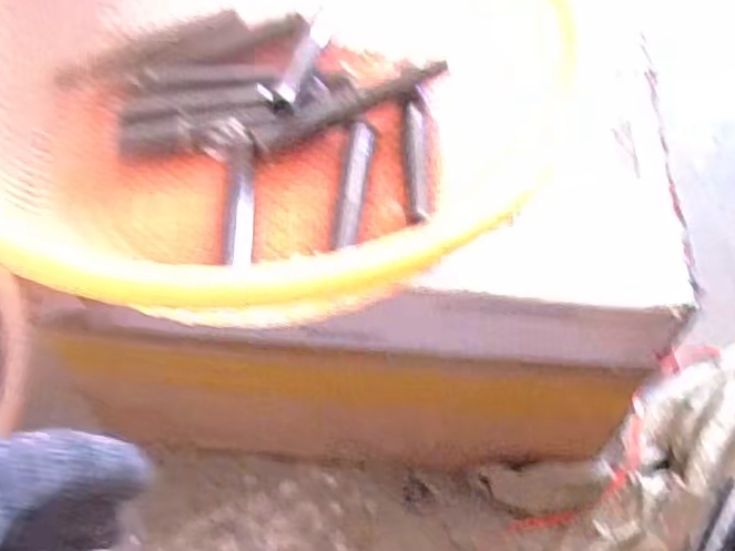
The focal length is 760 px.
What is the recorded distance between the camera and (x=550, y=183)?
55.3 cm

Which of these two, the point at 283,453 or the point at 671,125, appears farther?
the point at 671,125

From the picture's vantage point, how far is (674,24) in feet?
3.691

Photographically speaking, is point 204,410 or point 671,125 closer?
point 204,410

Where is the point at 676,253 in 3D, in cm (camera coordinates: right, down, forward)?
(20.5, -1.5, 50.5)

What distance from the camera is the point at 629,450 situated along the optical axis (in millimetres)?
696

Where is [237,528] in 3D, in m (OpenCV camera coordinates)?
(-0.110, 0.214, 0.647)

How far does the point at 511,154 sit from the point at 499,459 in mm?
269

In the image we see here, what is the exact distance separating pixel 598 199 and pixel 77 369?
442mm

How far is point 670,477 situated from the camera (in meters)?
0.670

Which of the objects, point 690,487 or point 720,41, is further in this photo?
point 720,41

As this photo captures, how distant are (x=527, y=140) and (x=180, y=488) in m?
0.438

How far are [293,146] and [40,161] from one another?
170 millimetres

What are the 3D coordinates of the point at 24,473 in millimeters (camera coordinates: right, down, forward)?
(-106, 61, 235)

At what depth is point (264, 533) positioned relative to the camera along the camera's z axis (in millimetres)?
638

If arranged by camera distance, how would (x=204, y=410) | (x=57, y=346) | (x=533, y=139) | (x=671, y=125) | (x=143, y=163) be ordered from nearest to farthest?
1. (x=143, y=163)
2. (x=533, y=139)
3. (x=57, y=346)
4. (x=204, y=410)
5. (x=671, y=125)

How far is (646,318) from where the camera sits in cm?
49.1

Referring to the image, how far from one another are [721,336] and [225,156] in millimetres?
556

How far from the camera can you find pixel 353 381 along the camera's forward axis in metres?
0.683

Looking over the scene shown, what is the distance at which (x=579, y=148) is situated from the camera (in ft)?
1.841

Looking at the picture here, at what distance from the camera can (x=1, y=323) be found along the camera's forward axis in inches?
25.27

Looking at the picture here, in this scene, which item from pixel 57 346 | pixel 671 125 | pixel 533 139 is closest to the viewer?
pixel 533 139

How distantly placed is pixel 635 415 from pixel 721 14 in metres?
0.746
